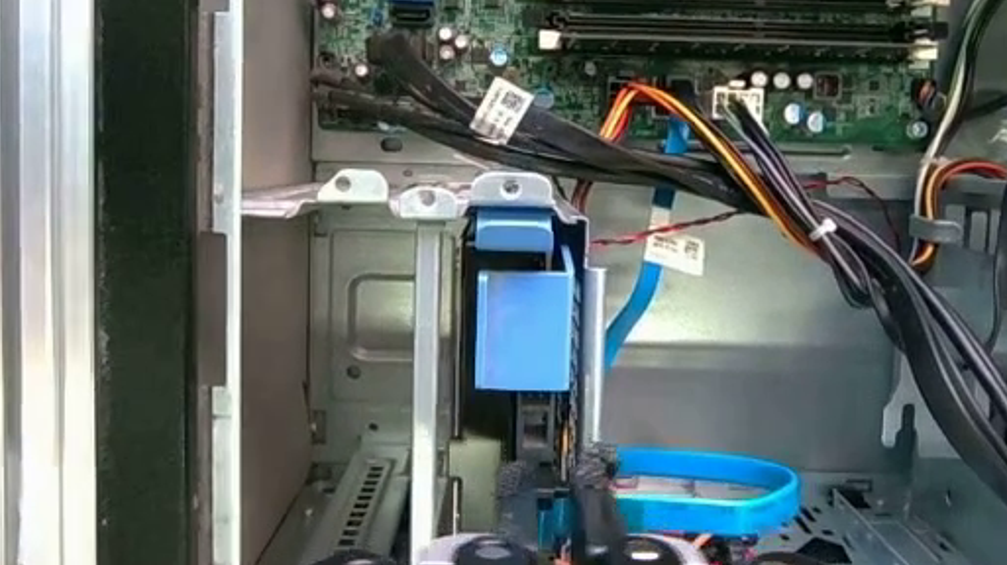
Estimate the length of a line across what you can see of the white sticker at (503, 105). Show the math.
Actual size ≈ 1.9 cm
Endpoints: (488, 137), (515, 84)
Size in pixels = √((515 − 488)² + (137 − 84)²) = 59 px
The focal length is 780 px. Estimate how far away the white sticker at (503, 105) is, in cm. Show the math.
Depth = focal length × actual size / size in pixels = 780 × 1.9 / 59 = 25.1 cm
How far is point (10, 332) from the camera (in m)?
0.330
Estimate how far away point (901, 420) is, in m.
0.274
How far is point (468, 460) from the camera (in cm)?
17.6
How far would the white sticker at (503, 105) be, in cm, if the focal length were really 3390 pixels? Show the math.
Depth = focal length × actual size / size in pixels = 3390 × 1.9 / 59 = 109.2 cm
